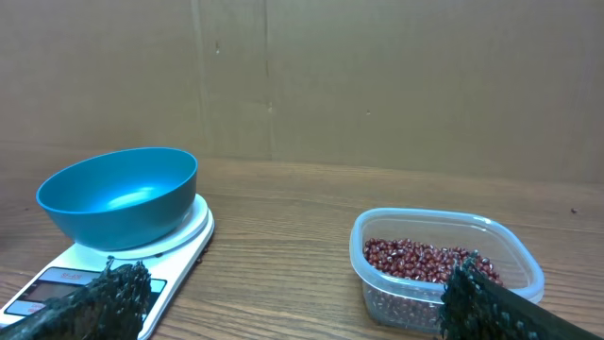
Would the fingertips undershoot the blue bowl at [116, 199] if the gripper advanced 50 cm?
A) No
B) Yes
A)
Which way must the white scale at [168, 256] move, left or right in the image, to line up with the gripper?
A) left
B) right
B)
Would the blue bowl at [116, 199] need to be nudged right or left to be horizontally centred in the image?
A) left
B) right
B)
